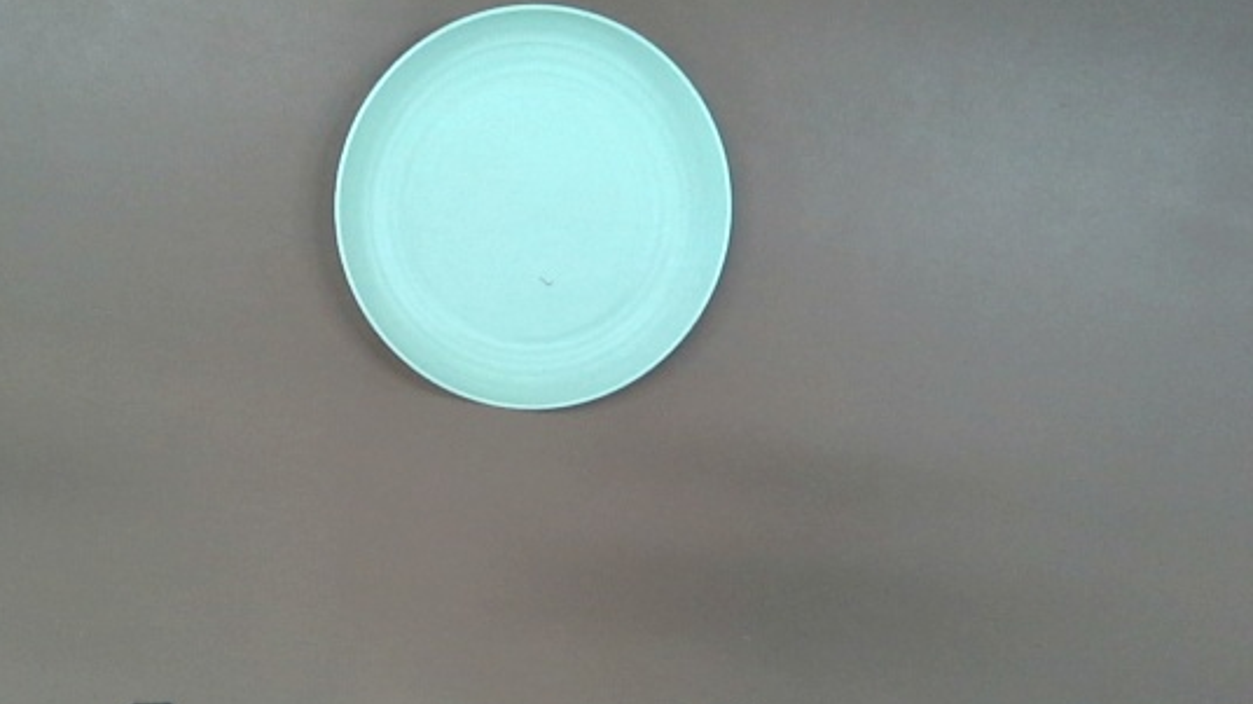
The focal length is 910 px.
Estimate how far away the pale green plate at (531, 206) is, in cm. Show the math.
Real span ≈ 22.8 cm
Edge pixels: (391, 349), (674, 66)
Span in pixels = sqrt((674 - 391)^2 + (349 - 66)^2) = 400 px
Depth = focal length * real span / span in pixels = 910 * 22.8 / 400 = 51.9 cm
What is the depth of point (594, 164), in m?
0.53
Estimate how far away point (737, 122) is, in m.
0.53
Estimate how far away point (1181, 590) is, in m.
0.61
